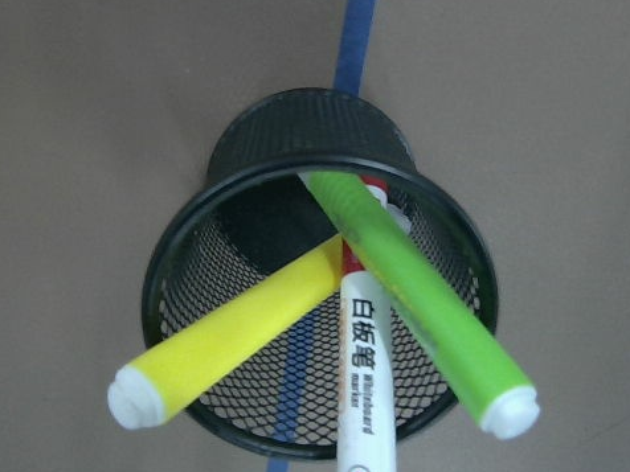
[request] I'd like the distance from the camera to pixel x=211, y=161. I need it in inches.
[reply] 9.2
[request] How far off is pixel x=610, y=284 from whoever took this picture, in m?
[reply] 0.265
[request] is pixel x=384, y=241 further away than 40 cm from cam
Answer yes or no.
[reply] no
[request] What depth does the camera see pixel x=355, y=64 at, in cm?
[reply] 22.4
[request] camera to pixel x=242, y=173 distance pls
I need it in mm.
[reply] 142
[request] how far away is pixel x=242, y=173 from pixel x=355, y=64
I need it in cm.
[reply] 10.0
